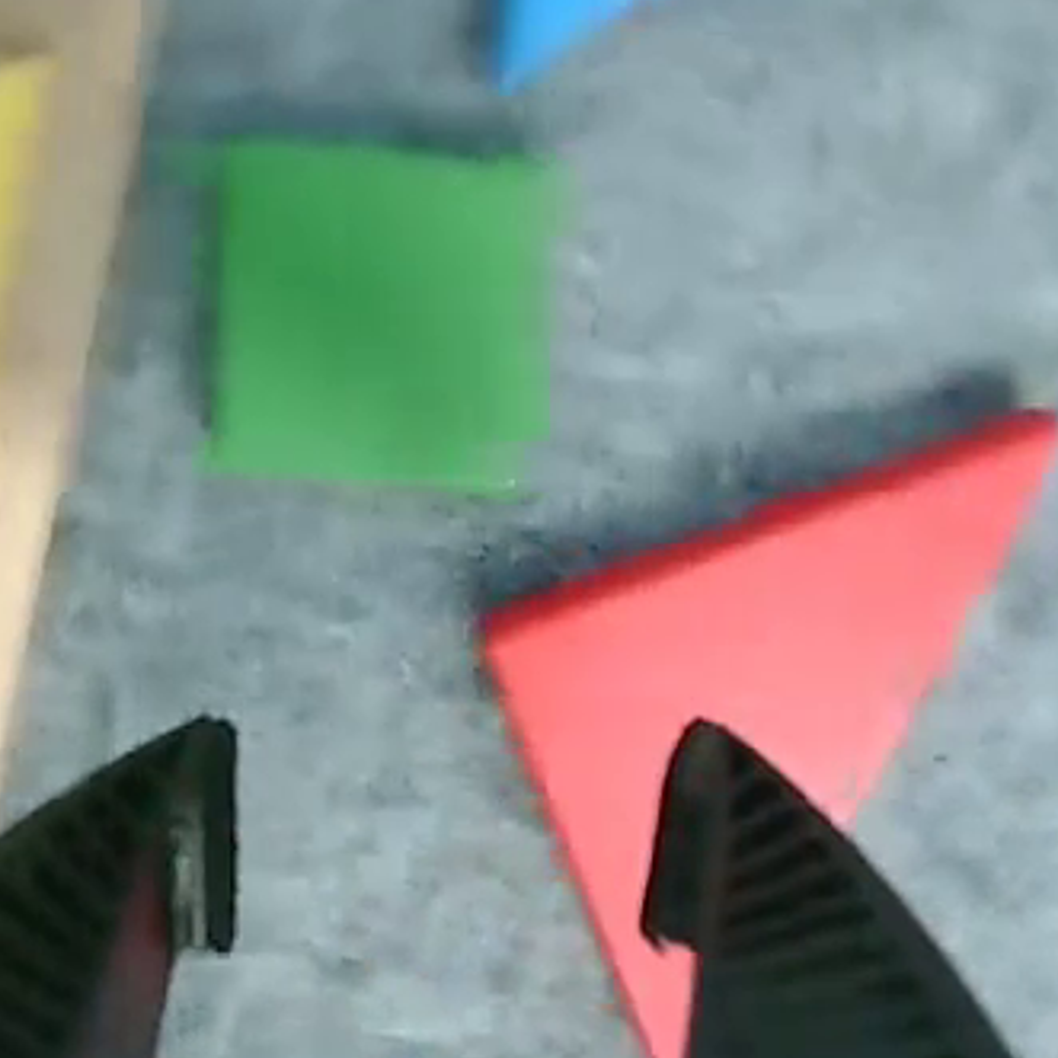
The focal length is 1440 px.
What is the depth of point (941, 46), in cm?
15.5
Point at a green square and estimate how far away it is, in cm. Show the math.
Position in the image: (381, 298)
Endpoints: (375, 479), (389, 150)
Size in pixels = √((389 − 375)² + (479 − 150)²) = 329 px
Physical size ≈ 3.5 cm
Depth = focal length × physical size / size in pixels = 1440 × 3.5 / 329 = 15.3 cm
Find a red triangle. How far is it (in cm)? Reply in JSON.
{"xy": [800, 621], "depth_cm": 16.3}
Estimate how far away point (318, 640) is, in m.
0.17
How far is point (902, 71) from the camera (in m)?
0.16
